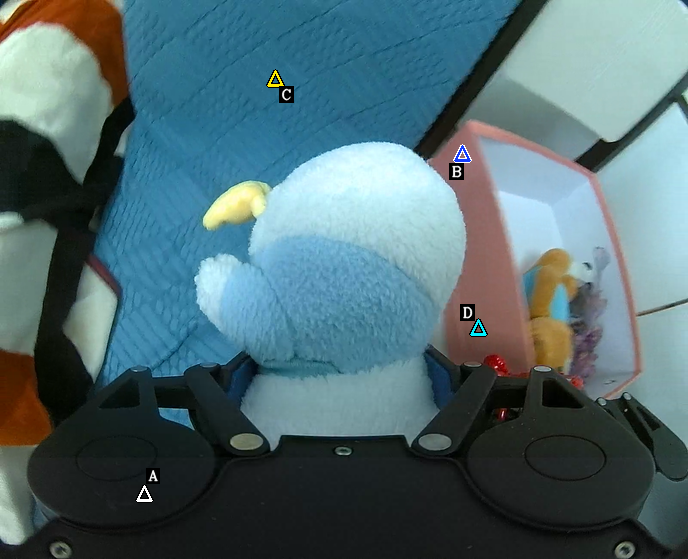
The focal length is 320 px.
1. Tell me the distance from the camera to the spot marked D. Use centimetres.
30.0cm or so.
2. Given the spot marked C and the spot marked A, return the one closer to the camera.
The spot marked A sits closer.
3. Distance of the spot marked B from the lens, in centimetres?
I'd say 32.9cm.
